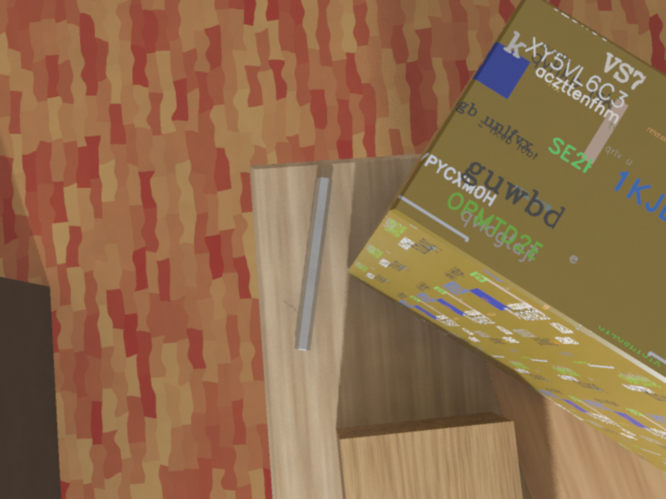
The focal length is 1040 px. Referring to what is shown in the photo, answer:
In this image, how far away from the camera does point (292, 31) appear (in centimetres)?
123.6

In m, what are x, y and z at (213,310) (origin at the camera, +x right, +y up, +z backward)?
(-0.139, -0.071, -1.205)

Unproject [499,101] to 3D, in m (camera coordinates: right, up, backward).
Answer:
(0.034, 0.030, -0.211)

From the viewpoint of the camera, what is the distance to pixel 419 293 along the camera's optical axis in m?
0.32

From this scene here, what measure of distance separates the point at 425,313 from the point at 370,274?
2.9 cm

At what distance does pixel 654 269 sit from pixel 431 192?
0.156 feet

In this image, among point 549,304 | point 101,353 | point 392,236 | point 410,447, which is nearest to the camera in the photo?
point 549,304

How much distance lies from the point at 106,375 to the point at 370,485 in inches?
34.57

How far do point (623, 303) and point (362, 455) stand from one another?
0.17m

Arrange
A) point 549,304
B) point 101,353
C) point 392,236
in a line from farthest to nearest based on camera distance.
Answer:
1. point 101,353
2. point 392,236
3. point 549,304

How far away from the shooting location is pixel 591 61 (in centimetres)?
21.2

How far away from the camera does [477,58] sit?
1.24 m

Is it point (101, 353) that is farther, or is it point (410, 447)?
point (101, 353)

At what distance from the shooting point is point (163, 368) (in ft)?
3.93

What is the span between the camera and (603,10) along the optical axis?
1.25 metres

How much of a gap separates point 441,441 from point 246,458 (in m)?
0.86

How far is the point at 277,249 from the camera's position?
1.358ft

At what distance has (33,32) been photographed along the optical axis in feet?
4.02

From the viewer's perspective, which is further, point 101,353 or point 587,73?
point 101,353

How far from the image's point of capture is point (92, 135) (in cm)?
121.8

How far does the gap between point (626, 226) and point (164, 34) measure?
108.3cm

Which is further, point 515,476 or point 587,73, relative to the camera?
point 515,476

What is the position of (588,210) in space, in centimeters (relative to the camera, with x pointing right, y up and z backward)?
(5.2, 0.8, -21.0)
